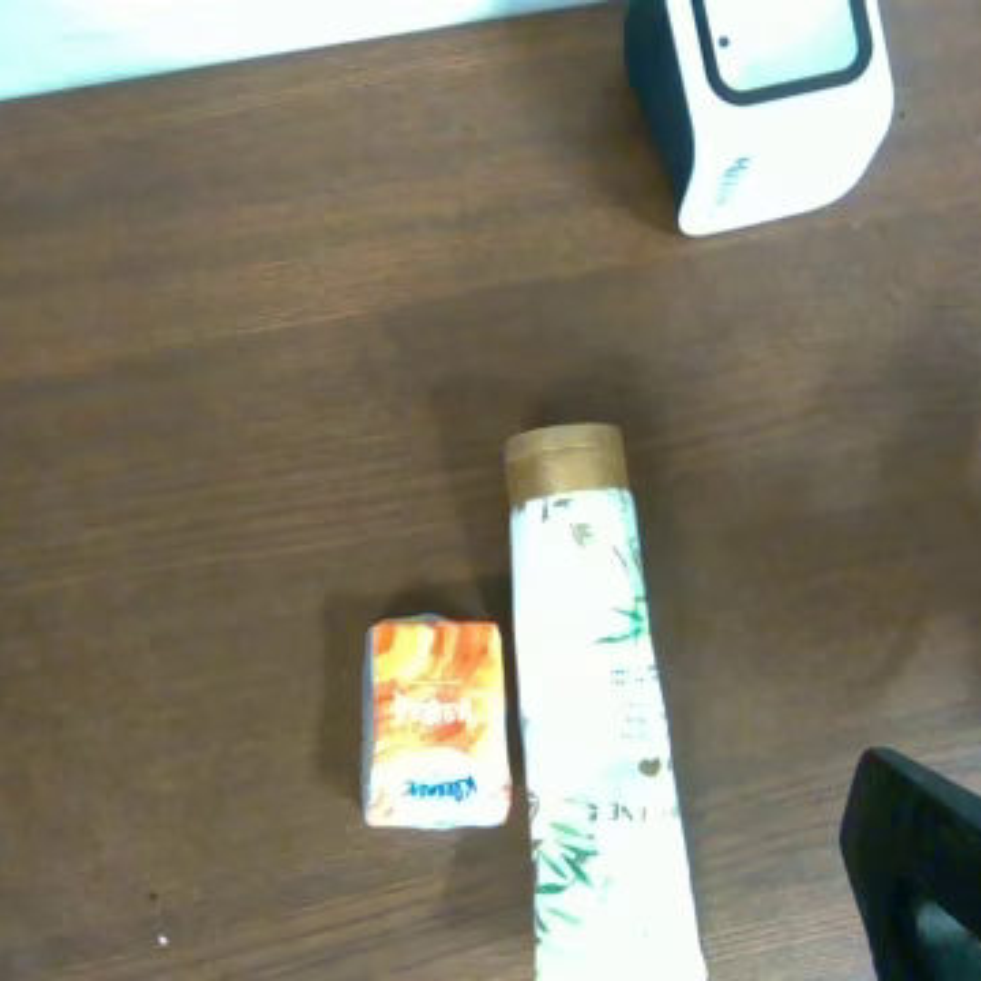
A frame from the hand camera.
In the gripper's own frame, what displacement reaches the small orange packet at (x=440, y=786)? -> right: 0.01 metres; down: 0.17 metres; forward: 0.18 metres
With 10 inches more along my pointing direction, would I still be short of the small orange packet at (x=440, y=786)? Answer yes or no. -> no
